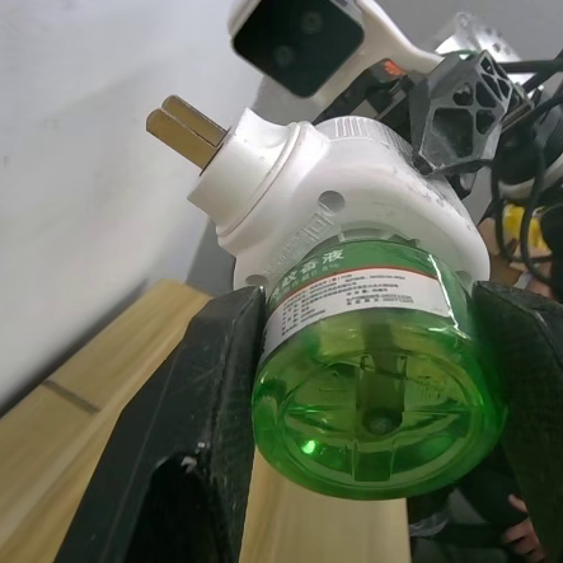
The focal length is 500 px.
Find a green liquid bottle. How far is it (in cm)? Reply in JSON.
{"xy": [367, 371], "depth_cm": 7.9}
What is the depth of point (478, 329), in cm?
8.4
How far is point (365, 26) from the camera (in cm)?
18.5
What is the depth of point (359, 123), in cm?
13.7
